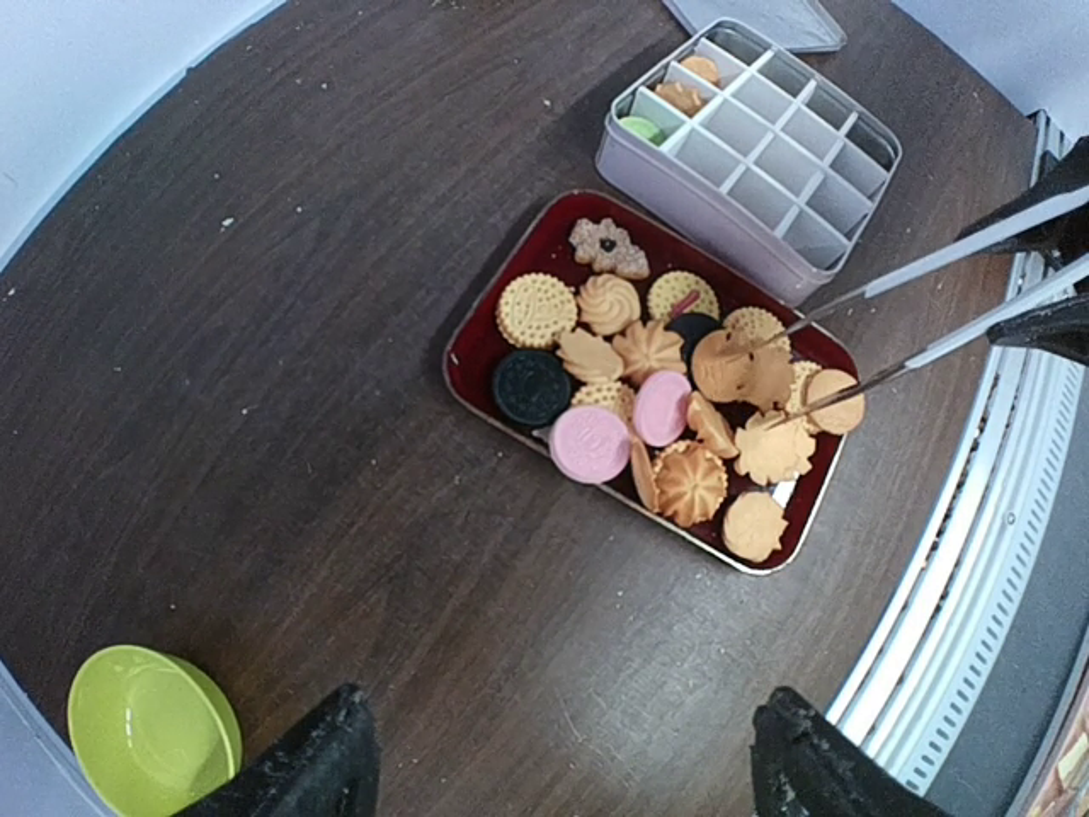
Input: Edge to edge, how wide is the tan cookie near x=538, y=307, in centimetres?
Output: 4.8
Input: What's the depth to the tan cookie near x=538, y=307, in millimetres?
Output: 336
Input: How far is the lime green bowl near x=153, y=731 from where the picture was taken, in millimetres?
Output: 253
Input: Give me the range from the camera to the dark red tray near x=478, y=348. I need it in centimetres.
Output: 33.4
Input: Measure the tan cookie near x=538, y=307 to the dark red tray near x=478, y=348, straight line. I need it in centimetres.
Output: 4.3
